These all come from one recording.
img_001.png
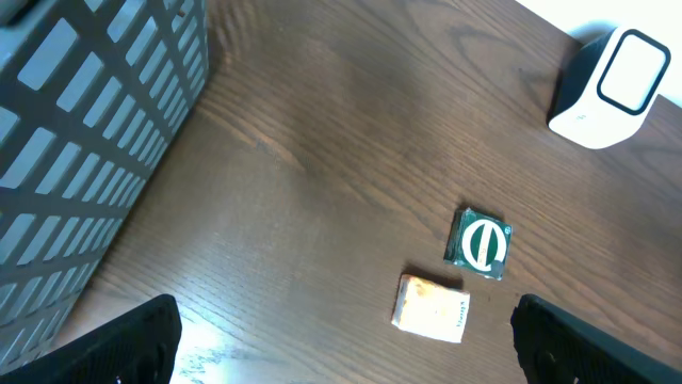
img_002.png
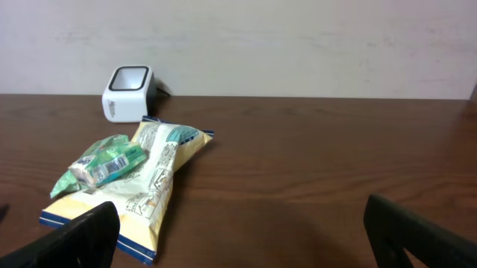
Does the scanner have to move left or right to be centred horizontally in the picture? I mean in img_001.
Left

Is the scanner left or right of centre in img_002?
Left

